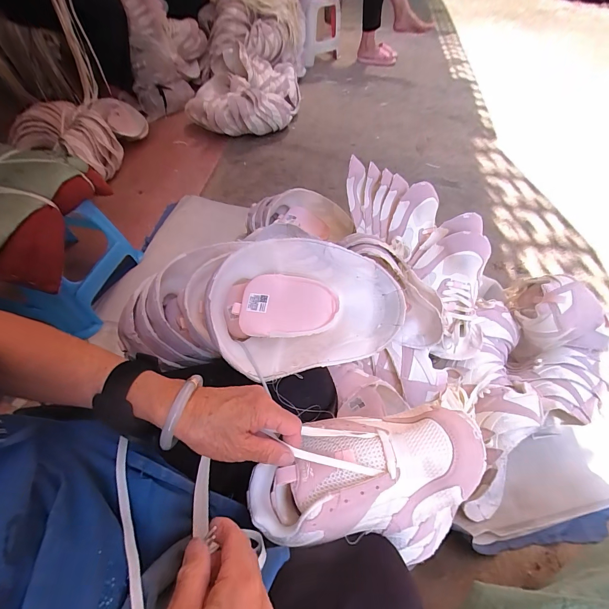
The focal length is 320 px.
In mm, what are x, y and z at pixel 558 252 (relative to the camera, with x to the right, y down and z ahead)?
(864, -177, 1085)

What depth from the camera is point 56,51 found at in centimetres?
141.7

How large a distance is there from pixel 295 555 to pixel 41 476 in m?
0.240

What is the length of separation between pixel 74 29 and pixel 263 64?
0.794m

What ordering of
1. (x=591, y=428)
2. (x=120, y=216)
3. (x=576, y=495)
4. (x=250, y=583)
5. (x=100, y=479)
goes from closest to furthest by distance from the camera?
(x=250, y=583)
(x=100, y=479)
(x=576, y=495)
(x=591, y=428)
(x=120, y=216)

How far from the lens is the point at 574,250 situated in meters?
1.084

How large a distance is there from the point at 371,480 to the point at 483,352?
489 mm

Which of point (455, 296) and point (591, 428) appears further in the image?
point (591, 428)

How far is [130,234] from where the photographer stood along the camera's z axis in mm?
1158

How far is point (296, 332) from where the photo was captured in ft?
1.244

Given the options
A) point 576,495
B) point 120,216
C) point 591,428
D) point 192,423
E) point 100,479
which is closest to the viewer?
point 192,423

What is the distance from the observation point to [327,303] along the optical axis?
0.394 meters

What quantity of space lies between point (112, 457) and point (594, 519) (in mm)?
885

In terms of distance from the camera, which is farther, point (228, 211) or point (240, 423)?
point (228, 211)

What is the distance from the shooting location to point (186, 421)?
0.877 ft

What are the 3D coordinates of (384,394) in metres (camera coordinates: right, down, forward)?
(0.137, 0.153, 0.544)

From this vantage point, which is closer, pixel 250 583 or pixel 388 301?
pixel 250 583

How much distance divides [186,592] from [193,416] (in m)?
0.112

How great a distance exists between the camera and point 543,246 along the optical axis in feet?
3.609

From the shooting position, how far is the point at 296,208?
2.707 ft

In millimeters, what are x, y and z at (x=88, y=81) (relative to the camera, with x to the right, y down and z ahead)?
(-969, -1002, 1433)

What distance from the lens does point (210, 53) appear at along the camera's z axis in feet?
5.630

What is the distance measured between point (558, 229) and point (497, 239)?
0.270 metres
